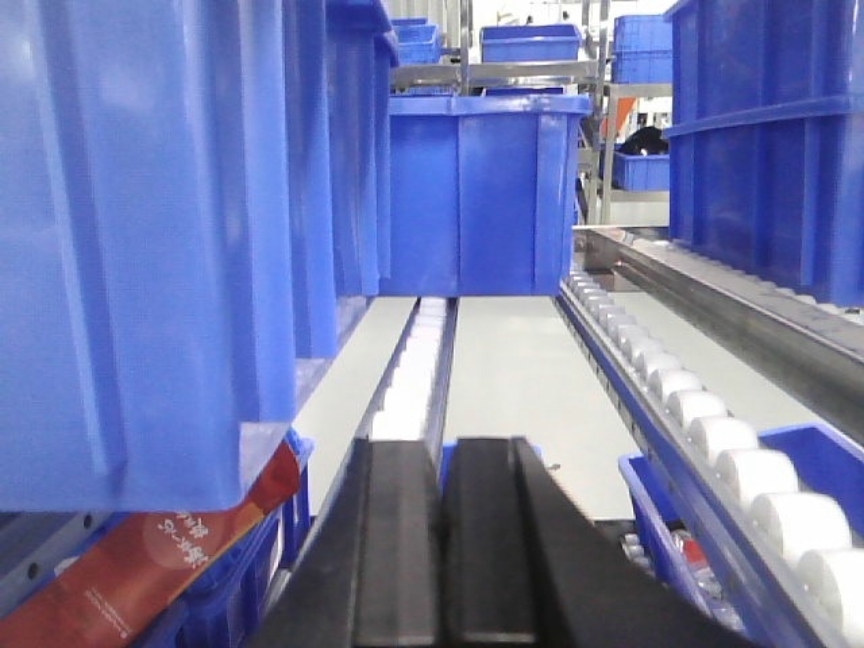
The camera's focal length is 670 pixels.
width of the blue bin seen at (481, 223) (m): 0.160
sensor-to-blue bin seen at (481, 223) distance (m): 0.584
